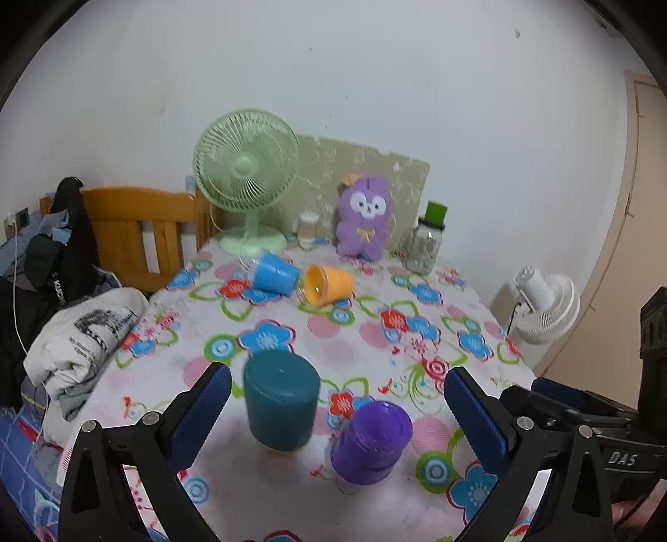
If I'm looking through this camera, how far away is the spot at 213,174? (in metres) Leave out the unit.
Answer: 0.420
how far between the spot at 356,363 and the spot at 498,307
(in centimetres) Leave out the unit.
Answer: 84.4
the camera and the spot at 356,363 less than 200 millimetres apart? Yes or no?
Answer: No.
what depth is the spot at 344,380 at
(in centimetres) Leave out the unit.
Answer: 32.0
